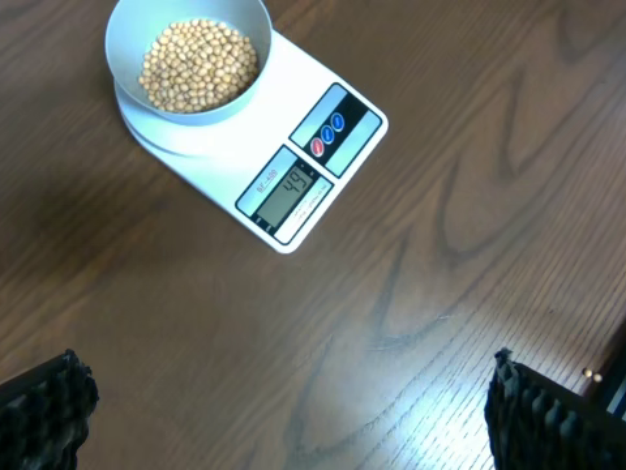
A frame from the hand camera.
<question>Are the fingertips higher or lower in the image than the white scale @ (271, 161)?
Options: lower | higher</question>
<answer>lower</answer>
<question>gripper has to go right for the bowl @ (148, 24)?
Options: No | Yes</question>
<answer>No</answer>
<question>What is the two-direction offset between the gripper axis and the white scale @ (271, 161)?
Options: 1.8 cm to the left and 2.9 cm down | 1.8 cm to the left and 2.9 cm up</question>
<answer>1.8 cm to the left and 2.9 cm down</answer>
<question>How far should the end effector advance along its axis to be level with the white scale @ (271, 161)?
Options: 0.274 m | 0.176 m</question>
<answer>0.274 m</answer>
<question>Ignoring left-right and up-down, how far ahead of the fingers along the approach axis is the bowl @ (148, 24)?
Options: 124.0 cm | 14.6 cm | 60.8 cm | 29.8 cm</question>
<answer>29.8 cm</answer>
